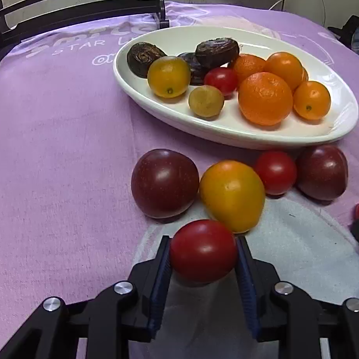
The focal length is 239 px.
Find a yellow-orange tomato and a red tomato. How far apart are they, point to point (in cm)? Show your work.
Yellow-orange tomato: pixel (232, 195), depth ≈ 12.2 cm
Red tomato: pixel (275, 173), depth ≈ 14.4 cm
Difference across the image ≈ 3.3 cm
Depth difference = 14.4 − 12.2 = 2.2 cm
Straight-line distance = √(difference across the image² + depth difference²) = √(3.3² + 2.2²) = 4.0 cm
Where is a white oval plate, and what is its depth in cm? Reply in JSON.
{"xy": [245, 134], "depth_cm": 14.0}
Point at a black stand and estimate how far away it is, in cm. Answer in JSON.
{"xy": [74, 7], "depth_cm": 30.8}
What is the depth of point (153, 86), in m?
0.184
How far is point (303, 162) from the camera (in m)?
0.148
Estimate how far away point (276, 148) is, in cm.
15.3
